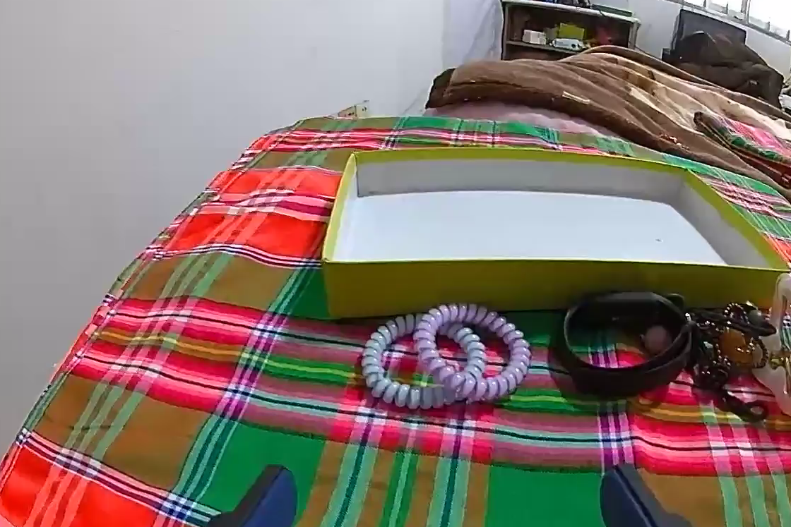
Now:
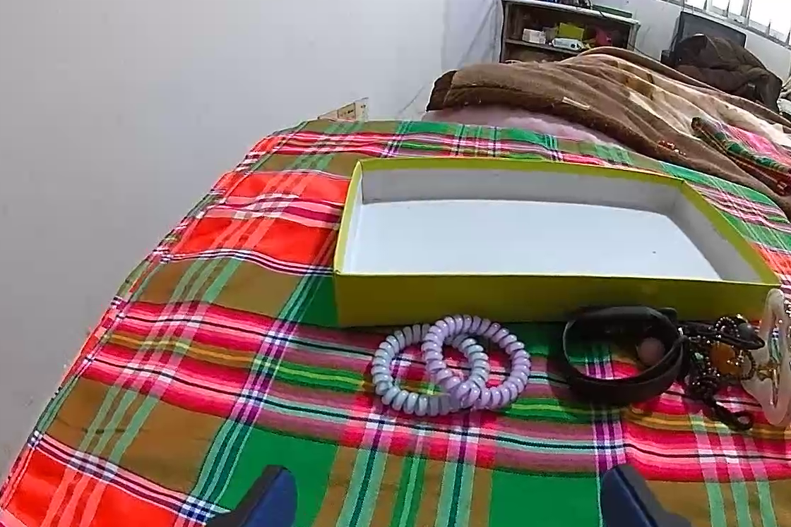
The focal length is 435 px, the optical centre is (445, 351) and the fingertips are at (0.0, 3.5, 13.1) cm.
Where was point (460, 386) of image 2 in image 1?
[454, 377]
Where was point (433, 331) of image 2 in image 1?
[426, 319]
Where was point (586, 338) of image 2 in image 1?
[589, 327]
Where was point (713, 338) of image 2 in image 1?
[723, 325]
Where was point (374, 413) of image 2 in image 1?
[364, 407]
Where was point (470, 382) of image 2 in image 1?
[465, 373]
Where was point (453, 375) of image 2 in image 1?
[447, 366]
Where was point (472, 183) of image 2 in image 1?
[470, 174]
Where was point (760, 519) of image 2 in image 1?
[776, 515]
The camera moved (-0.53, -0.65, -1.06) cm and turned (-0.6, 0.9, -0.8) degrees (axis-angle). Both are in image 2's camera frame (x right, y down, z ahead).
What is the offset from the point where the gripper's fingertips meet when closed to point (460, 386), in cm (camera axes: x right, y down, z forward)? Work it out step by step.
Match in image 1: (454, 377)
Lens distortion: small
Corrected for the turn = (454, 377) rotated by (0.6, -0.9, 0.8) degrees = (447, 373)
Parallax in x = 447 - 460 = -13 px
Pixels from centre = 447 - 445 = 2 px
Depth = (focal length × move right - pixels from centre × move ahead) / parallax = (435 × (-0.53) - 2 × (-1.06)) / (-13) = (-230.55 - (-2.12)) / (-13) = -228.43 / (-13) = 17.6 cm
Right of the camera = (x - centre x) × depth / focal length = (460 - 445) × 17.6 / 435 = 0.6 cm
Down from the camera = (y - centre y) × depth / focal length = (386 - 351) × 17.6 / 435 = 1.4 cm
Offset = (right, down, depth) - fingertips = (0.6, 1.4, 17.6) - (0.0, 3.5, 13.1) = (0.6, -2.1, 4.5) cm
If I closed now, would that point be between the fingertips? no
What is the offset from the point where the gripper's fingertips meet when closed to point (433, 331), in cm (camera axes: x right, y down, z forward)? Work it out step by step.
Match in image 1: (426, 319)
Lens distortion: small
Corrected for the turn = (426, 319) rotated by (0.6, -0.9, 0.8) degrees = (420, 314)
Parallax in y = 314 - 331 = -17 px
Pixels from centre = 314 - 351 = -37 px
Depth = (focal length × move down - pixels from centre × move ahead) / parallax = (435 × (-0.65) - (-37) × (-1.06)) / (-17) = (-282.75 - 39.22) / (-17) = -321.97 / (-17) = 18.9 cm
Right of the camera = (x - centre x) × depth / focal length = (433 - 445) × 18.9 / 435 = -0.5 cm
Down from the camera = (y - centre y) × depth / focal length = (331 - 351) × 18.9 / 435 = -0.9 cm
Offset = (right, down, depth) - fingertips = (-0.5, -0.9, 18.9) - (0.0, 3.5, 13.1) = (-0.5, -4.4, 5.8) cm
If I closed now, would that point be between the fingertips? no
